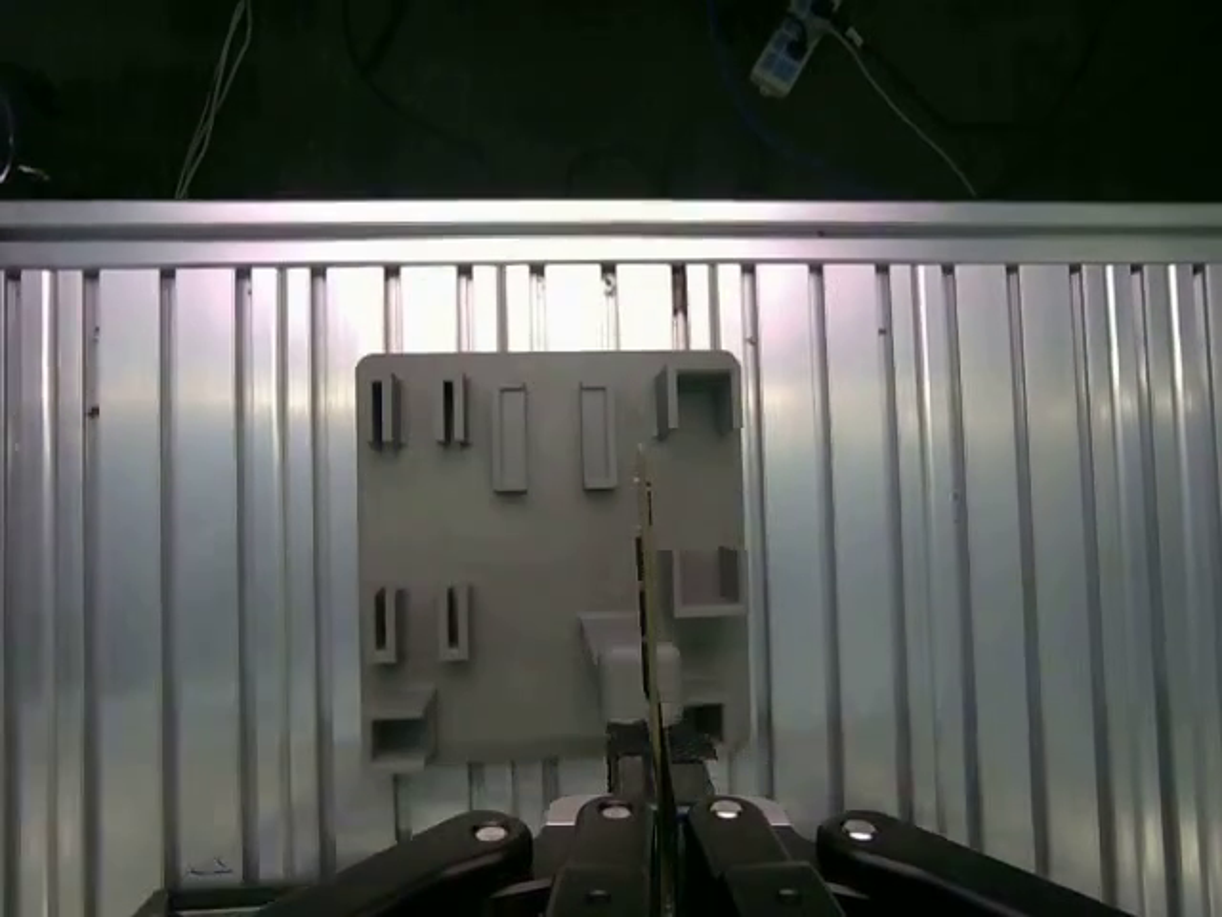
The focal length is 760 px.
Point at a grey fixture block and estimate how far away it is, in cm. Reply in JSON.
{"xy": [499, 530], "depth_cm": 40.5}
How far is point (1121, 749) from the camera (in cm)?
43.3
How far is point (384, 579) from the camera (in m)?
0.398
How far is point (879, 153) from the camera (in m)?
1.299
